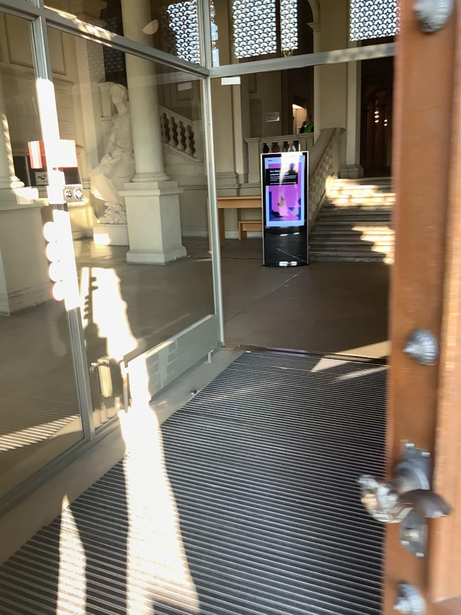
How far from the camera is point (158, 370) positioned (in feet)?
11.9

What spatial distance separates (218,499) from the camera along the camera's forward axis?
246 cm

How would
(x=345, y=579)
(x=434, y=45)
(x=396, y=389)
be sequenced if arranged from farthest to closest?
(x=345, y=579)
(x=396, y=389)
(x=434, y=45)

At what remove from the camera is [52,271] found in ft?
9.16

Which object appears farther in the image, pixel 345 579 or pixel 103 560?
pixel 103 560

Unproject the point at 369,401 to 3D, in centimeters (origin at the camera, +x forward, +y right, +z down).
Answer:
(345, 95, 68)

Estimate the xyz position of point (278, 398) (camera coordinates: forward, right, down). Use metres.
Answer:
(3.54, 0.34, 0.68)

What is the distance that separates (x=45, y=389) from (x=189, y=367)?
1.10 m

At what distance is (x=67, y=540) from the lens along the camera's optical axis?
7.24 feet

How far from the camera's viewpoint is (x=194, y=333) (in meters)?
4.03

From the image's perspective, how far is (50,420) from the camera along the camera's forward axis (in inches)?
132

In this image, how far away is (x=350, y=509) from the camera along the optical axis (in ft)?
7.69

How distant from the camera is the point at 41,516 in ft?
7.81

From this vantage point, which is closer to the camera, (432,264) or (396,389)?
(432,264)

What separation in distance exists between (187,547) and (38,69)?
2.34m

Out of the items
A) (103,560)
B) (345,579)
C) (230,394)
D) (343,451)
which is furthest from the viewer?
(230,394)

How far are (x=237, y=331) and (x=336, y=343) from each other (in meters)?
0.97

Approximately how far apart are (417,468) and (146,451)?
7.34ft

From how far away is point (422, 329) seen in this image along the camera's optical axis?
86 centimetres

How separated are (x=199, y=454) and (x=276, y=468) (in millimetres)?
451

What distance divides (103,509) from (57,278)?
121 cm

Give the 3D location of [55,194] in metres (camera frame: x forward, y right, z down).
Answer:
(2.70, -0.92, -0.56)

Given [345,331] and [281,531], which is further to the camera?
[345,331]
